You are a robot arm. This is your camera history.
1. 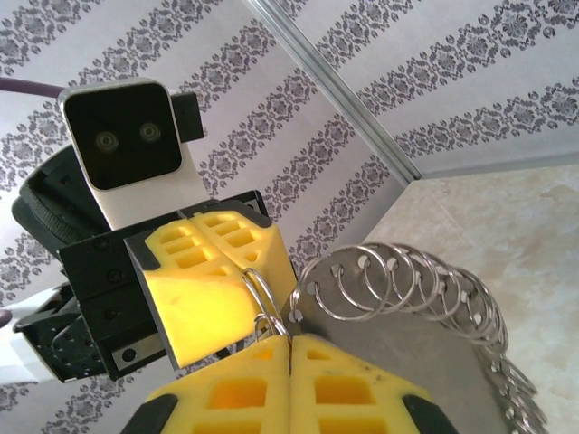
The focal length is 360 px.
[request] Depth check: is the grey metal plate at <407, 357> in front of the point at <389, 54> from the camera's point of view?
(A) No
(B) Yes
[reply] (B) Yes
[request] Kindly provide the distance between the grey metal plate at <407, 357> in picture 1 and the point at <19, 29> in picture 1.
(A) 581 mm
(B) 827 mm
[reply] (B) 827 mm
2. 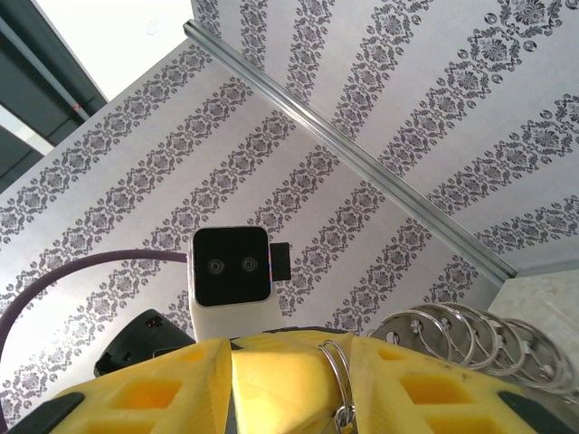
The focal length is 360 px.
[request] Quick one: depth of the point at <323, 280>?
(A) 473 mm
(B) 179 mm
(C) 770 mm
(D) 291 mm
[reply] (C) 770 mm
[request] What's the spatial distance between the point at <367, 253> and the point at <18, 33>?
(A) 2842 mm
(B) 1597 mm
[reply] (A) 2842 mm
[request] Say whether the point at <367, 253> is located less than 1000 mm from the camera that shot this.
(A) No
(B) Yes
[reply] (B) Yes
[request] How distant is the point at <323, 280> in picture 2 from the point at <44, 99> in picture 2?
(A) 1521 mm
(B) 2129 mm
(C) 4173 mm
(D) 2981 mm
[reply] (D) 2981 mm
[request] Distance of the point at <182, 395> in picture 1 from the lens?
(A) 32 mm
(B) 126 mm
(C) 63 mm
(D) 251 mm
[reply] (C) 63 mm
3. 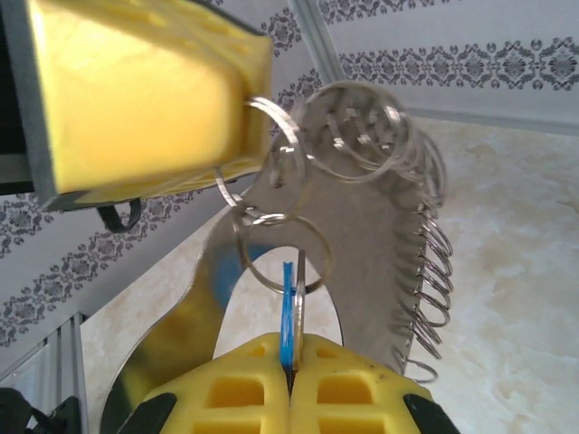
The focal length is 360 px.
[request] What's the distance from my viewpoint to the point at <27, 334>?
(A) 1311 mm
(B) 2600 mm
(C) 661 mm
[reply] (C) 661 mm
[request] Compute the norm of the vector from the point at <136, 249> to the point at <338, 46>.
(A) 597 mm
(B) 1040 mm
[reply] (A) 597 mm
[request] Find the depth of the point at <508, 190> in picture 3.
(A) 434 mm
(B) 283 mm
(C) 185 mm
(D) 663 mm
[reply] (A) 434 mm
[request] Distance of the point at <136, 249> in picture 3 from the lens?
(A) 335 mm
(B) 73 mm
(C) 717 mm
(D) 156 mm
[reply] (C) 717 mm
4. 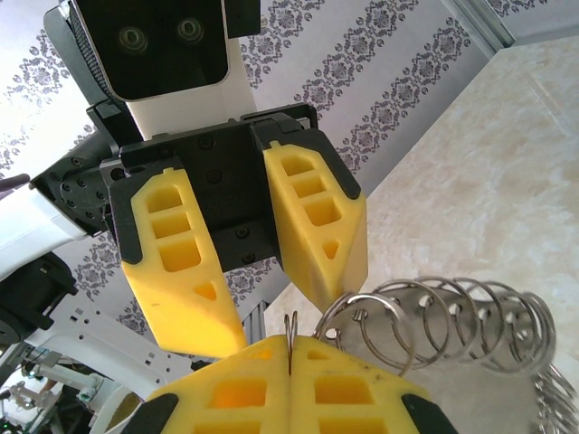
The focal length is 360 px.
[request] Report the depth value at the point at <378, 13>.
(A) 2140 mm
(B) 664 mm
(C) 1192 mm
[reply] (B) 664 mm
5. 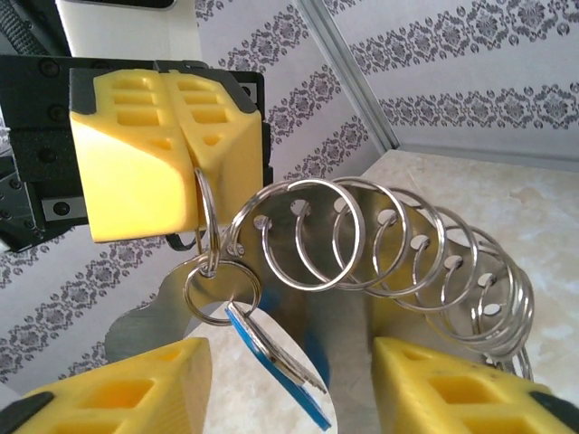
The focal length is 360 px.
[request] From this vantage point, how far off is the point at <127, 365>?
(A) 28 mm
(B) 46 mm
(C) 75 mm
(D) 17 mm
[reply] (C) 75 mm
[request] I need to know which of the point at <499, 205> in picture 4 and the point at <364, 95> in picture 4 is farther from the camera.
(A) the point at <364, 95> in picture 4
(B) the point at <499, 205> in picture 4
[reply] (A) the point at <364, 95> in picture 4
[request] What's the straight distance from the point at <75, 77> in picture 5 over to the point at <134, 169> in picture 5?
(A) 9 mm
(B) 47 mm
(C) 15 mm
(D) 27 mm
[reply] (B) 47 mm
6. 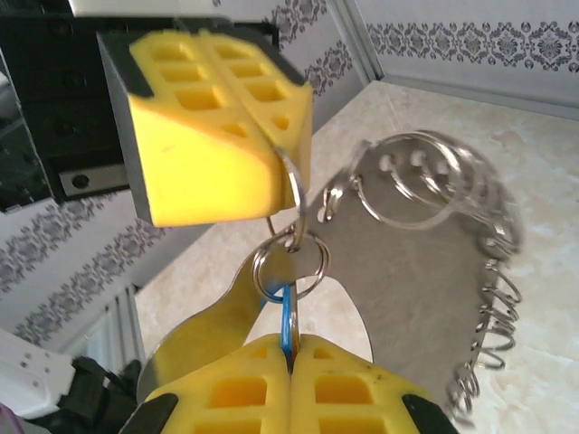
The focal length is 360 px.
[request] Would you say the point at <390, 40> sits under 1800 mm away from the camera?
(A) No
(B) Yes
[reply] (B) Yes
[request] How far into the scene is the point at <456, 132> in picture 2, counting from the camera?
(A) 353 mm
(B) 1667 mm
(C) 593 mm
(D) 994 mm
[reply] (C) 593 mm
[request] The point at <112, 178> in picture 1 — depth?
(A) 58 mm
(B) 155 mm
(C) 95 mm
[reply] (B) 155 mm
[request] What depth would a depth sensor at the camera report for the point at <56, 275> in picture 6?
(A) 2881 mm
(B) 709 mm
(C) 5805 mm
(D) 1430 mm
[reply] (B) 709 mm
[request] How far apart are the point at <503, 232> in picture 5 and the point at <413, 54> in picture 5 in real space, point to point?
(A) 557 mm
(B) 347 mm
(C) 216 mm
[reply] (B) 347 mm
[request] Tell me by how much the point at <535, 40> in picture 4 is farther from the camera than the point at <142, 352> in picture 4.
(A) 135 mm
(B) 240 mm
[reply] (A) 135 mm
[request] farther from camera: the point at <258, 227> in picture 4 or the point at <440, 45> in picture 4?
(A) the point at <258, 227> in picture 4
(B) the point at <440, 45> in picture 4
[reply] (B) the point at <440, 45> in picture 4
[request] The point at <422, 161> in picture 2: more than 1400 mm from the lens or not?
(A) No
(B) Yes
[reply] (A) No
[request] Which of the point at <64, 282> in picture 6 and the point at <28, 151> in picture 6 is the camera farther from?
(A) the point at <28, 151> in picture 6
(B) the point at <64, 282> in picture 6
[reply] (B) the point at <64, 282> in picture 6
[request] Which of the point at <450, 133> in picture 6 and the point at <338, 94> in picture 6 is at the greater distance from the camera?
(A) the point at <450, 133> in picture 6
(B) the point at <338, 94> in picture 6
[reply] (B) the point at <338, 94> in picture 6
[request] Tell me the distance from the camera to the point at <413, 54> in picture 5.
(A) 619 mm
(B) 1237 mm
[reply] (A) 619 mm
